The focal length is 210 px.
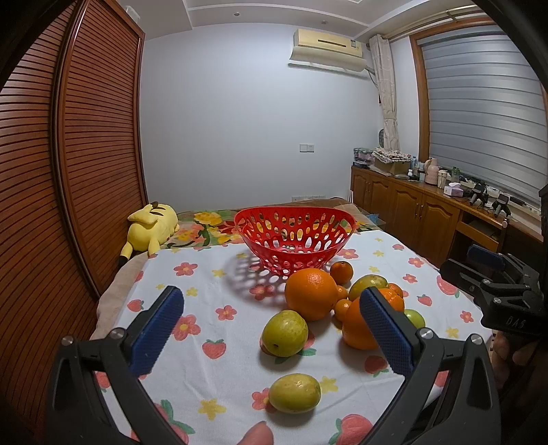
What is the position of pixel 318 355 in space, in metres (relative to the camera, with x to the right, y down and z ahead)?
(0.062, 0.173, 0.243)

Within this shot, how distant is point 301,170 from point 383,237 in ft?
6.08

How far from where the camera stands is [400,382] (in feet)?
0.58

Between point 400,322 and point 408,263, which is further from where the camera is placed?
point 408,263

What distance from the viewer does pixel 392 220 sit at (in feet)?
5.72

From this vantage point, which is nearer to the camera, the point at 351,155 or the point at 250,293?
the point at 250,293

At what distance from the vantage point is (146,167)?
6.294ft

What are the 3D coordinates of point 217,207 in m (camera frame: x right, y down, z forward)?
(-0.608, -0.215, 2.272)

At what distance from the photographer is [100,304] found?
1.781 ft

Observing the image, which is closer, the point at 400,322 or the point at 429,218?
the point at 400,322

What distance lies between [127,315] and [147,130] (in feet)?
7.13

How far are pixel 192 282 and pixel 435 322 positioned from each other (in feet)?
1.52

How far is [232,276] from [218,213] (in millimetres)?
1150

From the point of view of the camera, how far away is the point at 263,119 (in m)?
1.99

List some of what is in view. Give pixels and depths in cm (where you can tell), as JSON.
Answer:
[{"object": "flowered cloth", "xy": [205, 274], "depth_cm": 41.6}, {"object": "wooden sideboard", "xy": [411, 206], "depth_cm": 147.2}, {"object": "slatted wooden wardrobe", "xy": [86, 154]}, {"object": "red perforated basket", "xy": [294, 236], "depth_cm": 52.6}, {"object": "yellow plush toy", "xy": [151, 224], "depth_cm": 92.2}]

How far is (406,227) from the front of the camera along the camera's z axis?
156.2cm

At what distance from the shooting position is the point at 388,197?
177.0cm

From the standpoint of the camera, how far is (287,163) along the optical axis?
7.290 feet
